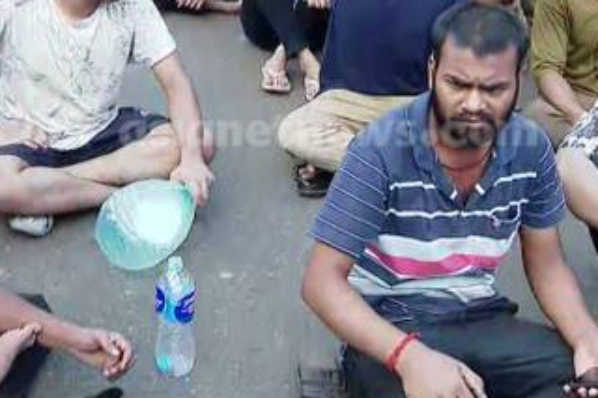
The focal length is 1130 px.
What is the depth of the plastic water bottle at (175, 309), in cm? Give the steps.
Edges: (176, 254), (176, 378)
Actual span ~ 35.0 cm
Span in the image = 378 - 254 = 124 px
Distance from the camera = focal length * actual span / span in the image = 1130 * 35.0 / 124 = 319.0 cm
